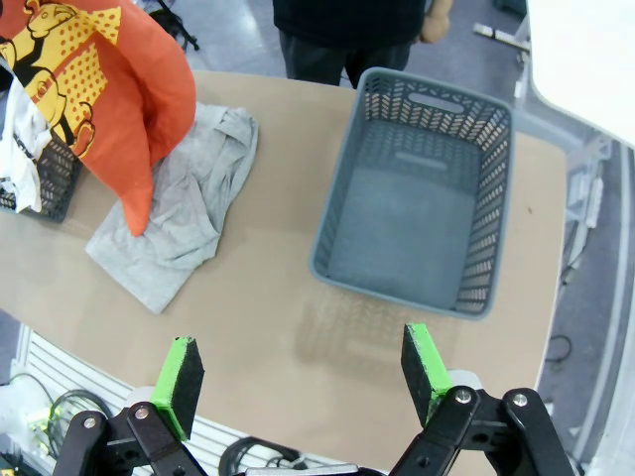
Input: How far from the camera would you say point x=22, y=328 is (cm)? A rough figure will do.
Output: 72 cm
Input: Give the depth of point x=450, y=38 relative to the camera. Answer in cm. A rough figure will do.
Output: 159 cm
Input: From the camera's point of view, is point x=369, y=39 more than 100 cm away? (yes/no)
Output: no
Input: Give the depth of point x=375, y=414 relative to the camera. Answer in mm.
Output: 489 mm
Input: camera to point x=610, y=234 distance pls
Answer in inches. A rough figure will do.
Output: 54 in
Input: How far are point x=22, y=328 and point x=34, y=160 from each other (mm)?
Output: 539 mm
